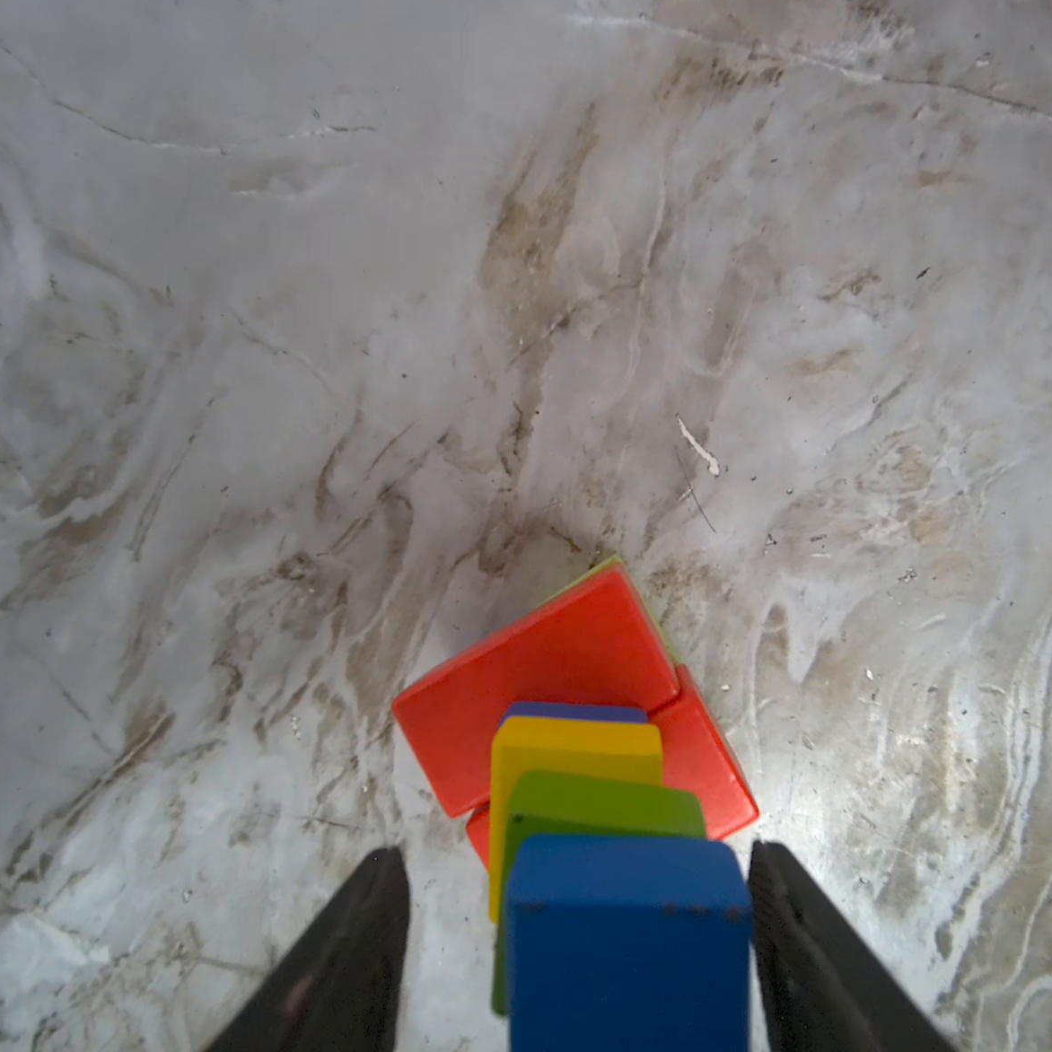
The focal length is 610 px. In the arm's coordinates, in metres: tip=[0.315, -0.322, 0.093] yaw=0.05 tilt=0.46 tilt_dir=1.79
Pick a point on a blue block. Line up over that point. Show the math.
Blue block: at (626, 915)
Spot straight below the gripper: (578, 891)
Gap right in the picture ≈ 0.006 m
Gap up in the picture ≈ 0.010 m (measured in the arm's xy plane; from this camera angle, the point appears below the landing spot)
Picture right, in the arm's axes = (cos(yaw), sin(yaw)) = (cos(0.05), sin(0.05)) = (0.999, 0.050)
Picture up, in the arm's axes = (-sin(yaw), cos(yaw)) = (-0.050, 0.999)
Move = gap right × picture right + gap up × picture up = 0.006 × (0.999, 0.050) + 0.010 × (-0.050, 0.999) = (0.005, 0.010) m
New position = tip + move = (0.315, -0.322) + (0.005, 0.010) = (0.320, -0.312) m
Distance to move = √(0.005² + 0.010²) = 0.011 m
Lined up to begin with (within 0.02 m)? 0.011 < 0.02, so yes
